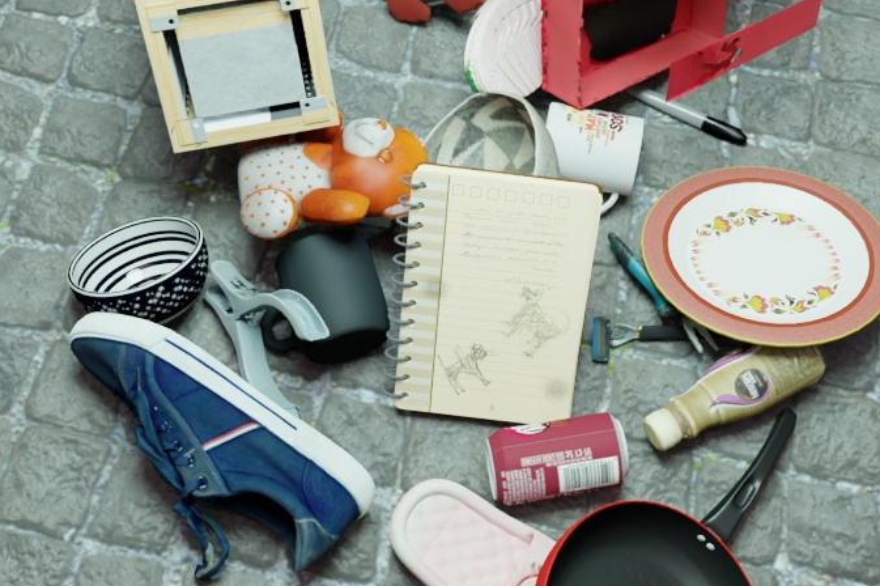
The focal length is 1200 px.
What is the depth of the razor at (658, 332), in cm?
109.3
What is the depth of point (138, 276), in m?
1.031
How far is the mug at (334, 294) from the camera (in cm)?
106.5
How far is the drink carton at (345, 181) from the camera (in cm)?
113.8
